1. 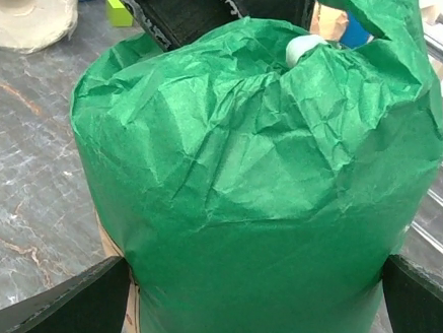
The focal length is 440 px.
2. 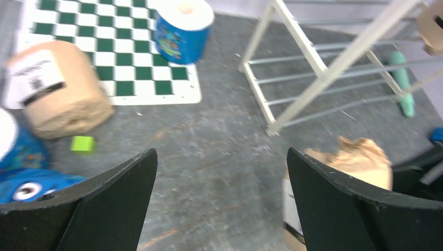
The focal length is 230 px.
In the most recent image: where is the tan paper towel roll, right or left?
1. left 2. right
1
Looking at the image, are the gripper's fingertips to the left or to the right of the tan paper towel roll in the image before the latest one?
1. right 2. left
1
